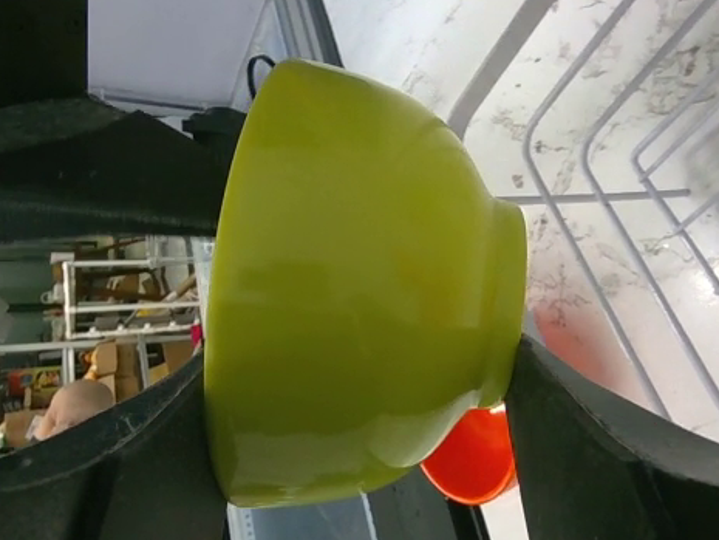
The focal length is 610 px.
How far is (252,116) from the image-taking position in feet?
0.377

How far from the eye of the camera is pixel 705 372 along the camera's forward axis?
0.262 m

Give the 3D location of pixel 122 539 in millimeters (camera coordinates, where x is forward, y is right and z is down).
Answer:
(77, -30, 34)

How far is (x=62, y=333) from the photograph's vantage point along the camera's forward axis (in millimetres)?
4040

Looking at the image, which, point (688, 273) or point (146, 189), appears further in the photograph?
point (688, 273)

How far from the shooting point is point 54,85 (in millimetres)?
162

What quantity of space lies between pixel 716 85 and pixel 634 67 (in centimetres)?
4.6

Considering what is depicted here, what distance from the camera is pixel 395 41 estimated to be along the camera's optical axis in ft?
1.636

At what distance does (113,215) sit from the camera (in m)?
0.132

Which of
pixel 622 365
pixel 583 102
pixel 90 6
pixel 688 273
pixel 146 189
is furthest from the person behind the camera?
pixel 90 6

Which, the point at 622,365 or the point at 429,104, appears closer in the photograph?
the point at 622,365

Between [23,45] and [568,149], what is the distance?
0.891 ft

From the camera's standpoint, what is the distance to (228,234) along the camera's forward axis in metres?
0.105

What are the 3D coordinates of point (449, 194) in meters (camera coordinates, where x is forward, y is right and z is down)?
(0.119, 0.018, -0.015)

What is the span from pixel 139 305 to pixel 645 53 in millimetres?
4131

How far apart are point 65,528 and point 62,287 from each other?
182.12 inches

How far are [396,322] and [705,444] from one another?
0.172ft

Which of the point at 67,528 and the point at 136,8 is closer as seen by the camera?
the point at 67,528

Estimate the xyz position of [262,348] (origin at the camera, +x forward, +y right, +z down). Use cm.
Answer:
(10.6, -1.7, 1.4)

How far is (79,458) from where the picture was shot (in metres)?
0.078

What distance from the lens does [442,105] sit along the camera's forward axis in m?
0.440

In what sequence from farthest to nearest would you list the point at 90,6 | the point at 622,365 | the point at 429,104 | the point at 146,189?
1. the point at 90,6
2. the point at 429,104
3. the point at 622,365
4. the point at 146,189

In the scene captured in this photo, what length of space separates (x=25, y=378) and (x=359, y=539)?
150.80 inches
